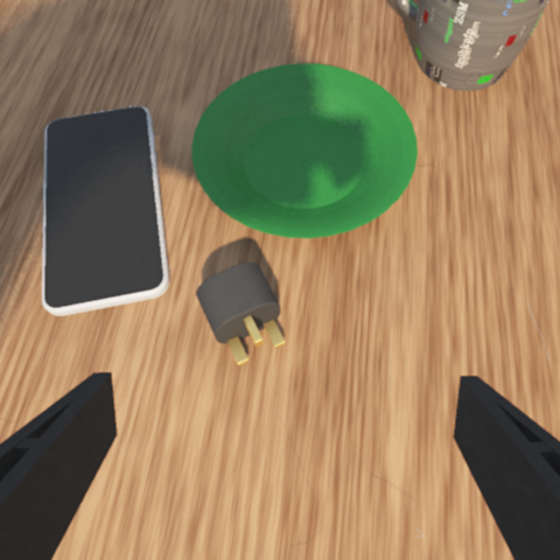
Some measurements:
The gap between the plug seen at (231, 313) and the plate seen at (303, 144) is 2.3 centimetres.
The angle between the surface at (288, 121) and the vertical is 89°.
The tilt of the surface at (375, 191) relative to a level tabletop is 29°.
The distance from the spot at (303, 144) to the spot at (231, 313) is 14.6 centimetres.
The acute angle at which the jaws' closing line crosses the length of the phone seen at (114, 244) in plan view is 78°.
